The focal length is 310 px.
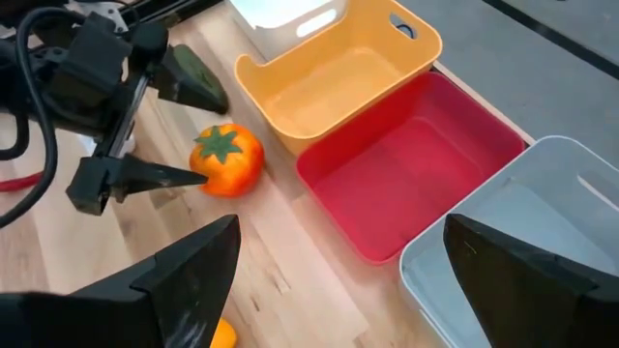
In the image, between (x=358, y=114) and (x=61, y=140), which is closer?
(x=358, y=114)

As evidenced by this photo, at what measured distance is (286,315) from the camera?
29.9cm

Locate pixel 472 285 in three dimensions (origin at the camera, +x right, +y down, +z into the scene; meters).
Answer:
(0.046, 0.032, 0.090)

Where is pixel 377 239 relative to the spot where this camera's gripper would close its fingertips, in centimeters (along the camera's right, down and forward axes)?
(5.5, 4.6, 21.3)

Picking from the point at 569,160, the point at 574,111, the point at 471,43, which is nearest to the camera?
the point at 569,160

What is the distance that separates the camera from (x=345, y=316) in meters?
0.294

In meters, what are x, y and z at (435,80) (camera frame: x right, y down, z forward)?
(0.130, -0.101, 0.332)

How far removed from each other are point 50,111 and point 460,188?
38.1 centimetres

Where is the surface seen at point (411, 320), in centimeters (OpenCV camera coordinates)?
(9.0, 13.3, 28.7)

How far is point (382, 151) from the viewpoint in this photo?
36.5 centimetres

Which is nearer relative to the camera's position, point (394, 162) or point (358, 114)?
point (358, 114)

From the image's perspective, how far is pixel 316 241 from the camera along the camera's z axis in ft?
1.077

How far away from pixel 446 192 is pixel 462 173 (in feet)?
0.102

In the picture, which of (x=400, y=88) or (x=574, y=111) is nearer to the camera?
(x=400, y=88)

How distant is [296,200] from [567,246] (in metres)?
0.270

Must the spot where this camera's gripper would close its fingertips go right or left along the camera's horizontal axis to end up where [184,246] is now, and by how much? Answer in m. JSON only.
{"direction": "left", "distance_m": 0.043}

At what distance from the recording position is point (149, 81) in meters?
0.315

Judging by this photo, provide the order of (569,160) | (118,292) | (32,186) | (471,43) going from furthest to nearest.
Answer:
(471,43)
(32,186)
(569,160)
(118,292)

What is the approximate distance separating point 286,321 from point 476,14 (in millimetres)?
1815

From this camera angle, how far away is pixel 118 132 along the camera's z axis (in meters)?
0.274

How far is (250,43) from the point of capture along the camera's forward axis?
469 millimetres

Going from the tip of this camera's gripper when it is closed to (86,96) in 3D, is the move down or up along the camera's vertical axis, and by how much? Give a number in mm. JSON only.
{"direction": "up", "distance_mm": 78}

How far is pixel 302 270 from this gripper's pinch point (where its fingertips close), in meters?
0.222

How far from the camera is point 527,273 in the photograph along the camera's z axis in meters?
0.070

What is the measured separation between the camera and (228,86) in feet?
1.431

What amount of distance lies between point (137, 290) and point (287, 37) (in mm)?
372
